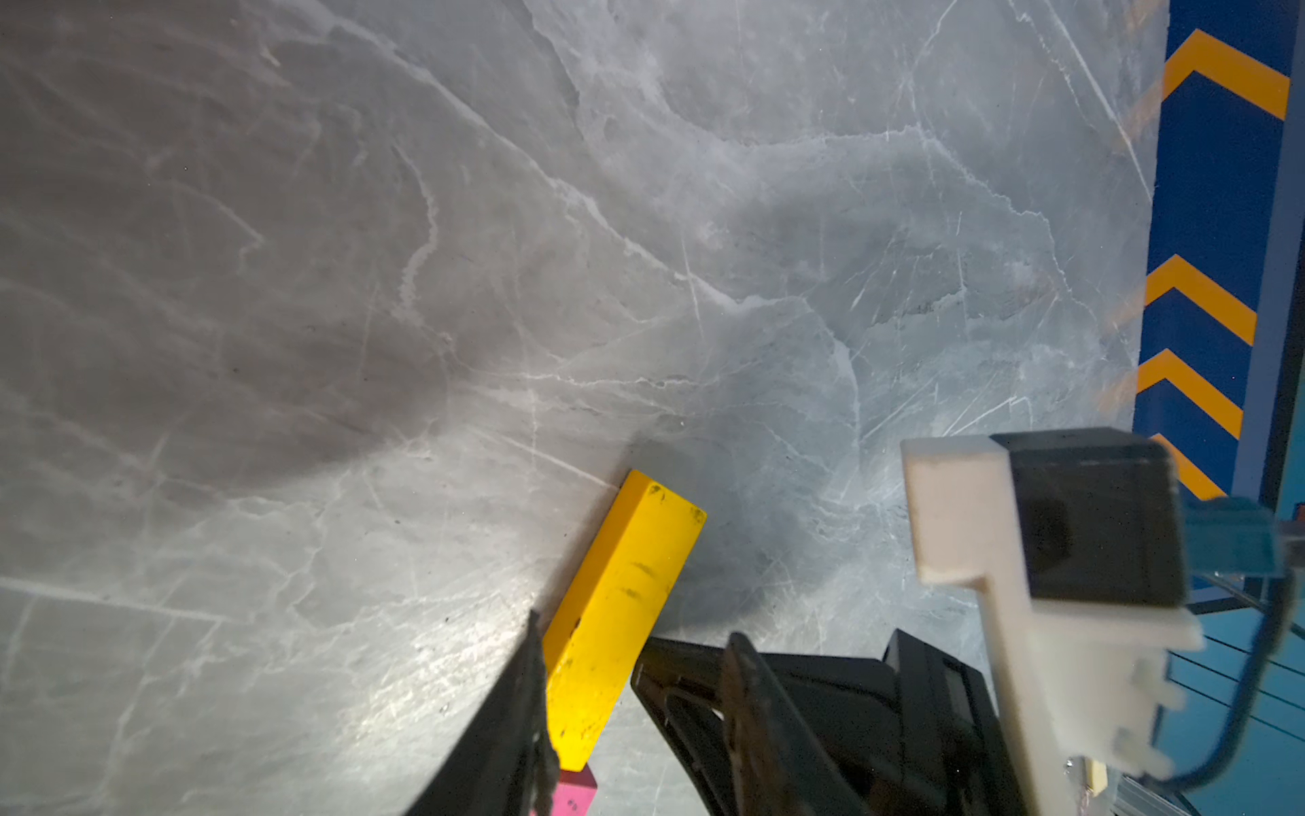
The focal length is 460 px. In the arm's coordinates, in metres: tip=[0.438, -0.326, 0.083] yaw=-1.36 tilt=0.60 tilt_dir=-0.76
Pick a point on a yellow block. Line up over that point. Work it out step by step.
Yellow block: at (618, 593)
Going straight down, the gripper lands at: (544, 540)
Gap right in the image ≈ 0.020 m
Gap up in the image ≈ -0.016 m
Image right, in the arm's axes = (cos(yaw), sin(yaw)) = (cos(-1.36), sin(-1.36)) = (0.209, -0.978)
Image up, in the arm's axes = (-sin(yaw), cos(yaw)) = (0.978, 0.209)
Move = gap right × image right + gap up × image up = 0.020 × (0.209, -0.978) + (-0.016) × (0.978, 0.209) = (-0.011, -0.023) m
Target = tip + move = (0.438, -0.326) + (-0.011, -0.023) = (0.427, -0.349) m
Distance to move = √((-0.011)² + (-0.023)²) = 0.025 m
Lined up already (within 0.02 m)? 0.025 ≥ 0.02, so no
